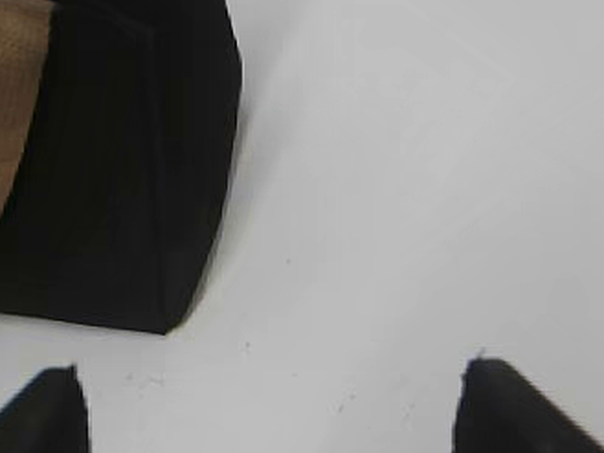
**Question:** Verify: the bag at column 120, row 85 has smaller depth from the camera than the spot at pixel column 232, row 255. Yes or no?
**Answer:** Yes.

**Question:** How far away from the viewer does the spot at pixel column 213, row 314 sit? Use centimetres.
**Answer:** Roughly 46.2 cm.

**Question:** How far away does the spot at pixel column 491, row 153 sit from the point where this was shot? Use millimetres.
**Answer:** Roughly 520 mm.

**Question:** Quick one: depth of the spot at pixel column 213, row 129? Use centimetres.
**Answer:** Roughly 45.0 cm.

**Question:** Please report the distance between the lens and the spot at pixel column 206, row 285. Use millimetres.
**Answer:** Roughly 470 mm.

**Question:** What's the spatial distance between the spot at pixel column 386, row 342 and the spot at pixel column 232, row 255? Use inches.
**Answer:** Roughly 3.7 in.

